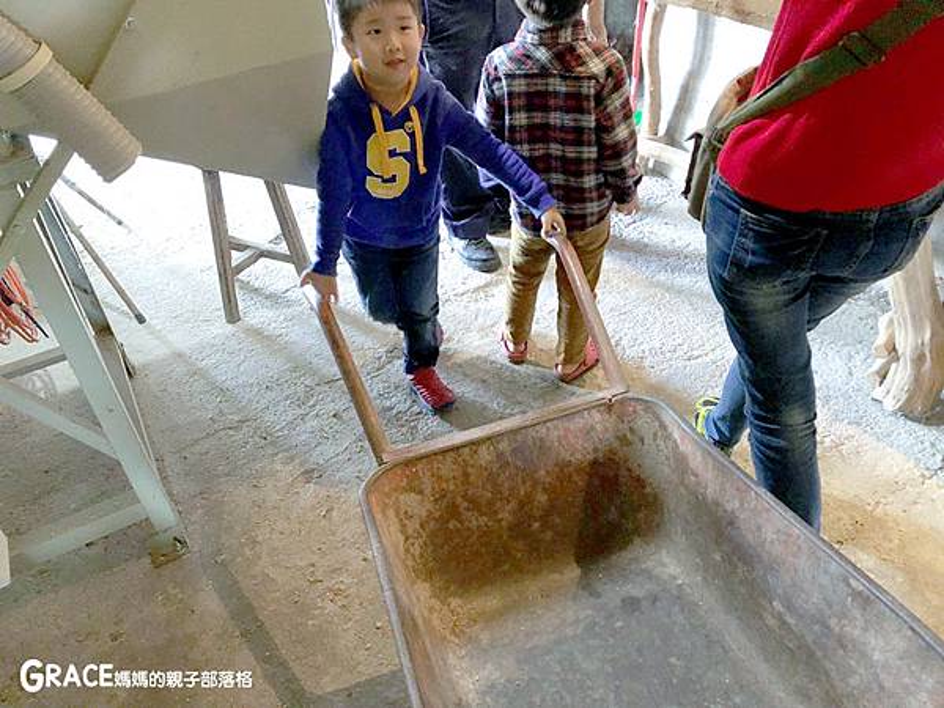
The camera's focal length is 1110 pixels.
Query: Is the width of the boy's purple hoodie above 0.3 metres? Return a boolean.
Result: True
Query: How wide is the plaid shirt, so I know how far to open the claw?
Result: 0.29 metres.
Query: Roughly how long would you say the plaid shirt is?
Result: 0.44 metres.
